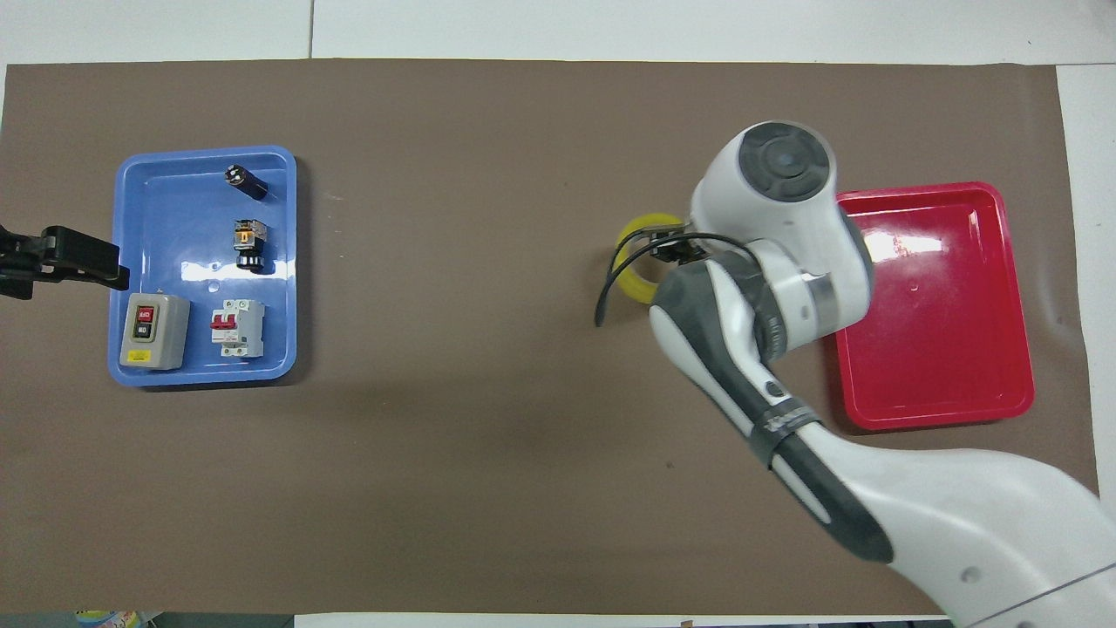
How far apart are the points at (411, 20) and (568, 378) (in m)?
0.596
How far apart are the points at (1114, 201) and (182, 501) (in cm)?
139.1
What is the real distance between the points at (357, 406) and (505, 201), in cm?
36.1
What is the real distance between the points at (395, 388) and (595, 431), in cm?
28.9
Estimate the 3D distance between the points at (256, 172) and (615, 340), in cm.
57.1
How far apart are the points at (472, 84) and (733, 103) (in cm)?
38.9
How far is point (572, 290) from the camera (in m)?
0.856
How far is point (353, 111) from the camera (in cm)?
88.8
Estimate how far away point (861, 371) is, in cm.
83.6
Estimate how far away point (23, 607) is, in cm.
80.2
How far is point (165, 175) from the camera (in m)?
0.875
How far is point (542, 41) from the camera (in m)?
0.909
